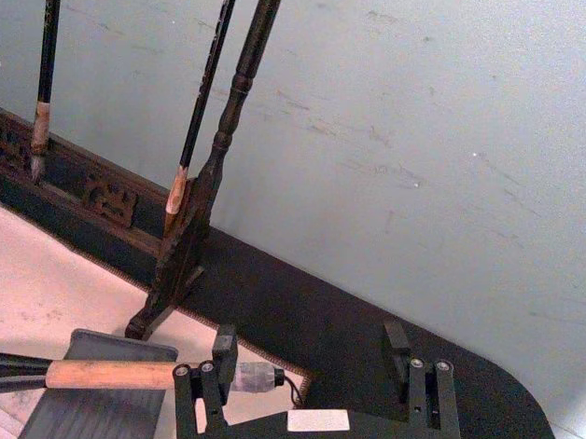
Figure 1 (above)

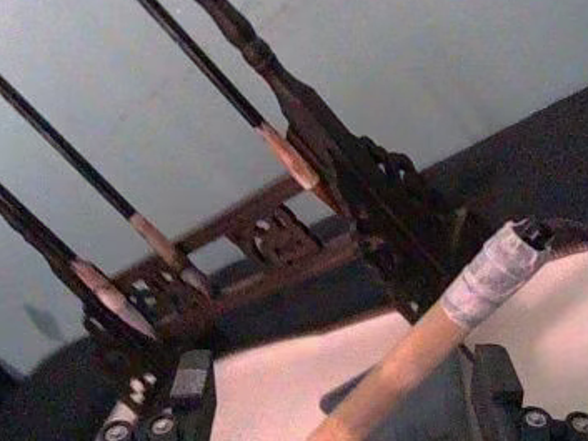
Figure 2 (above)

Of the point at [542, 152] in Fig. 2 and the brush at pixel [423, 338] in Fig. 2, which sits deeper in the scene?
the point at [542, 152] in Fig. 2
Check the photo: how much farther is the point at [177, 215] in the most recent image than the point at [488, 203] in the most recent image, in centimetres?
27.5 cm
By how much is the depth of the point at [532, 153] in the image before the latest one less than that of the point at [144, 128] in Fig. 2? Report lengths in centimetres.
24.4 cm
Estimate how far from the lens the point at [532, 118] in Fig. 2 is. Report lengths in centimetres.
42.8 cm
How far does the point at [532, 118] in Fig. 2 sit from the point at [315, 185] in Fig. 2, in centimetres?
19.6 cm
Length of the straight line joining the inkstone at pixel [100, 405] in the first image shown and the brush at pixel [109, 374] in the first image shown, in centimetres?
2.1 cm
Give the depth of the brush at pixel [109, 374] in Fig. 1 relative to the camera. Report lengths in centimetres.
18.2 cm
